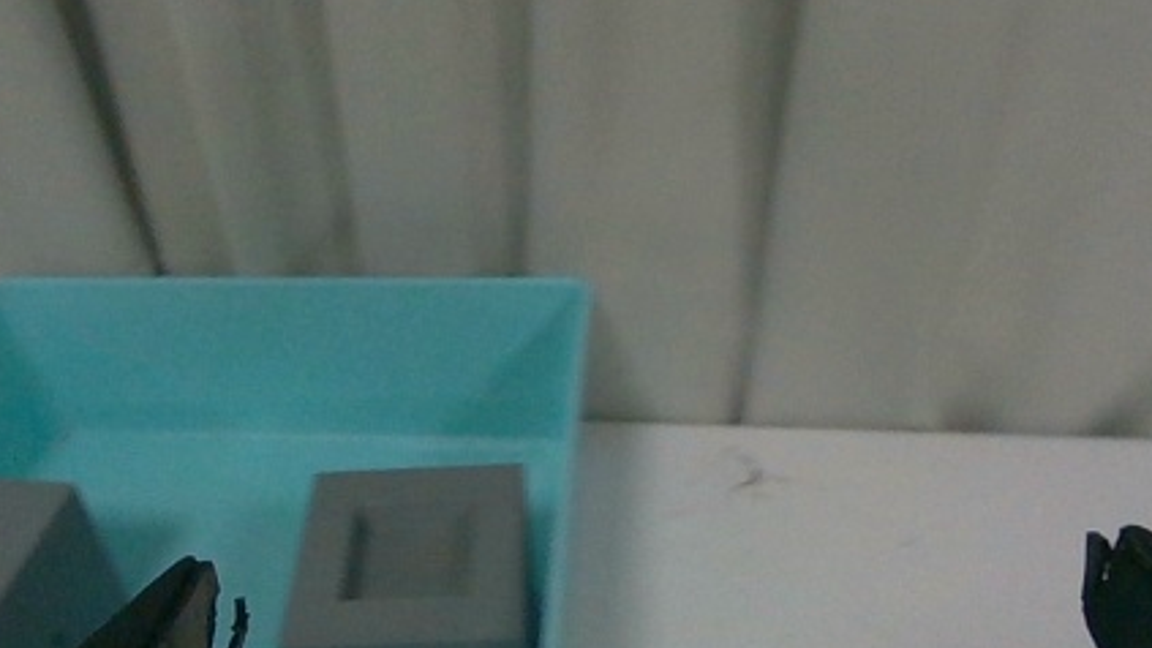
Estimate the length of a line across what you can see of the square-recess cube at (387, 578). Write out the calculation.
Actual size ≈ 8.8 cm
Edge pixels: (295, 578), (526, 578)
Size in the image = 526 - 295 = 231 px
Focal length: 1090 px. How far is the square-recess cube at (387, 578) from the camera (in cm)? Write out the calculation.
Depth = focal length · actual size / size in the image = 1090 · 8.8 / 231 = 41.5 cm
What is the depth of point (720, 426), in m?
0.586
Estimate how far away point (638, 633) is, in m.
0.483
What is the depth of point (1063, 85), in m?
0.441
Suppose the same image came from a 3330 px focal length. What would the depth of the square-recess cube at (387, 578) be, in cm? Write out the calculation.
Depth = focal length · actual size / size in the image = 3330 · 8.8 / 231 = 126.9 cm
